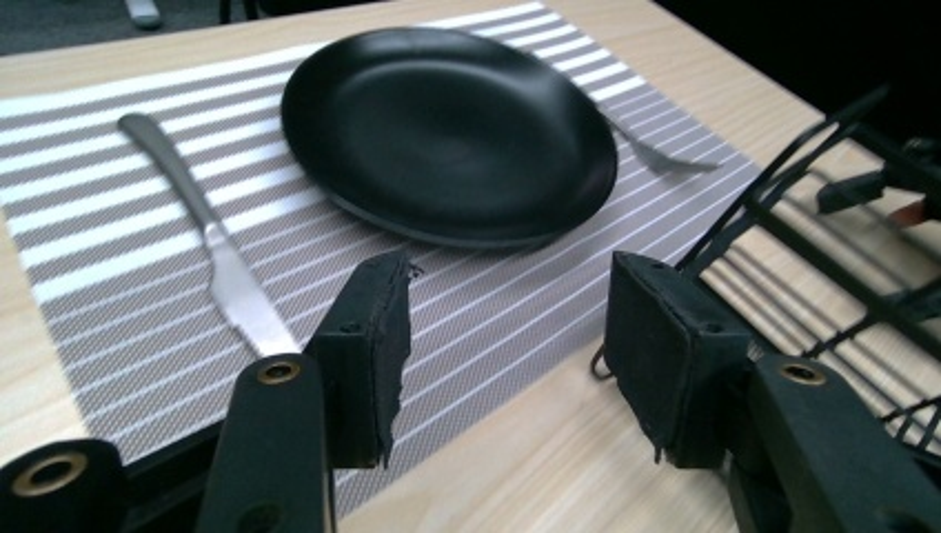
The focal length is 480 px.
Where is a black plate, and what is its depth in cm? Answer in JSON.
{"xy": [449, 138], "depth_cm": 31.5}
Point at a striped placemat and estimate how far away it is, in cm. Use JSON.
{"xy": [507, 305], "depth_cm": 25.3}
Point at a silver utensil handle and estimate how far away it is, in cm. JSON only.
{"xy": [143, 127], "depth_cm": 27.6}
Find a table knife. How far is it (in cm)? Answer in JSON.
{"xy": [240, 296], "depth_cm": 22.7}
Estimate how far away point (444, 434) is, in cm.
20.8
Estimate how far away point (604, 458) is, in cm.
21.4
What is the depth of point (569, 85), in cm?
34.4
